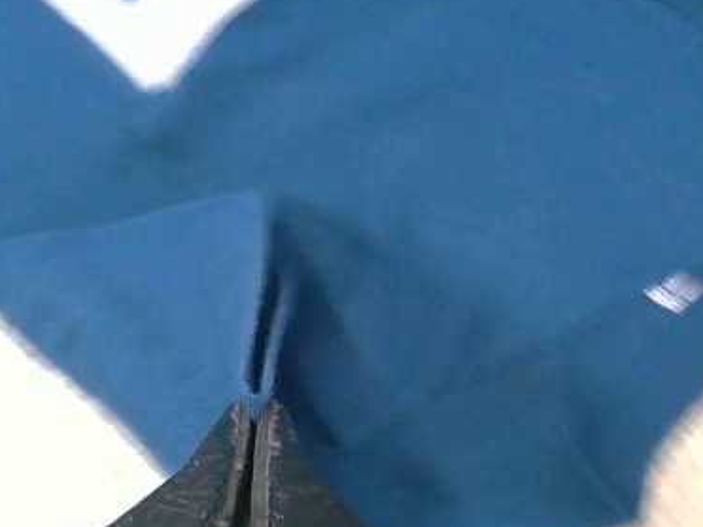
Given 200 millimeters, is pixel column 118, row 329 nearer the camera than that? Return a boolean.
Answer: false
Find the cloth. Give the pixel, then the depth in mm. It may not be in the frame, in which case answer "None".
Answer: column 458, row 165, 282 millimeters
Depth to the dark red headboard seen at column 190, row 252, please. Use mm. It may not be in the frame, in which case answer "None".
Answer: None
